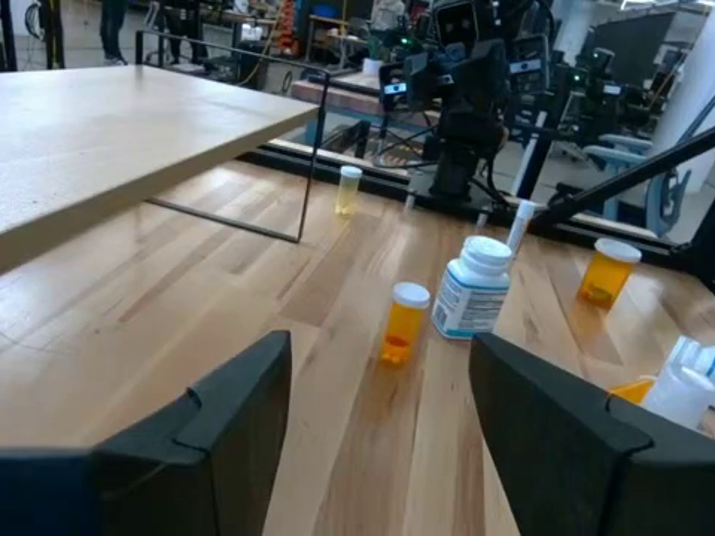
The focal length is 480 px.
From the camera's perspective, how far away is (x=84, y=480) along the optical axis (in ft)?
0.109

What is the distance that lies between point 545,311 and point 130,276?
1.313ft

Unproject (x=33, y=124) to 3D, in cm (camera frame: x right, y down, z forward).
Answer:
(-17.2, -7.6, 25.0)

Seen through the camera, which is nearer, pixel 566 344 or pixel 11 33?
pixel 566 344

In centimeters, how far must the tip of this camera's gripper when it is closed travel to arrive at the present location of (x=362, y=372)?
25.3

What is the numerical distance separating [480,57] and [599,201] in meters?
0.282

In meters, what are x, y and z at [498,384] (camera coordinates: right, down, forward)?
(0.026, 0.022, 0.091)

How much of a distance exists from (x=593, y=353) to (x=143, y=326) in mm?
387

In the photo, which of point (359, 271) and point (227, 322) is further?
point (359, 271)

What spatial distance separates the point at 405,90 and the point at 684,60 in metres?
3.503

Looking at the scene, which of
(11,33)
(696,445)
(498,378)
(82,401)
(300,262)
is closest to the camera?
(696,445)

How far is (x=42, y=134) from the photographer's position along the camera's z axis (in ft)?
0.775

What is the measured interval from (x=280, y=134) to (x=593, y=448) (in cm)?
34.0

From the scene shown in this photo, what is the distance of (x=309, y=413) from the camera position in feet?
1.017

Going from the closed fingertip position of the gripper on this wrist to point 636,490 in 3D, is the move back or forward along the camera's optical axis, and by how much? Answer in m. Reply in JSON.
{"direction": "back", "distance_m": 0.053}

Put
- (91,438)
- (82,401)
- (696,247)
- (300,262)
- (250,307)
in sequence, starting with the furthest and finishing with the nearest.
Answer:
(696,247)
(300,262)
(250,307)
(82,401)
(91,438)

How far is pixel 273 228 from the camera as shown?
55.0cm

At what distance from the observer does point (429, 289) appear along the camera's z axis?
49.5 centimetres

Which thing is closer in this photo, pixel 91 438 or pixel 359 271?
pixel 91 438

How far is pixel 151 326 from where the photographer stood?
13.95 inches

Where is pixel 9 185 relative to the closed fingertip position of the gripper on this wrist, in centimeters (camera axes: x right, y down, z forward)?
(-13.9, -5.1, 6.8)

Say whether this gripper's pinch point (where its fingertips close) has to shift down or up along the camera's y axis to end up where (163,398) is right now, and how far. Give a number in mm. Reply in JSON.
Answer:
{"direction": "down", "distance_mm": 61}

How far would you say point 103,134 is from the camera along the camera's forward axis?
255 millimetres

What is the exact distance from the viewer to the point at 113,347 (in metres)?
0.325

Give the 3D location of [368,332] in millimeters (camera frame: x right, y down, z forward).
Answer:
(9, 54, 404)

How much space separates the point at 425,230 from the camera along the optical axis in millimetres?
645

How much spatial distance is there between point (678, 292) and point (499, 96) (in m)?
0.345
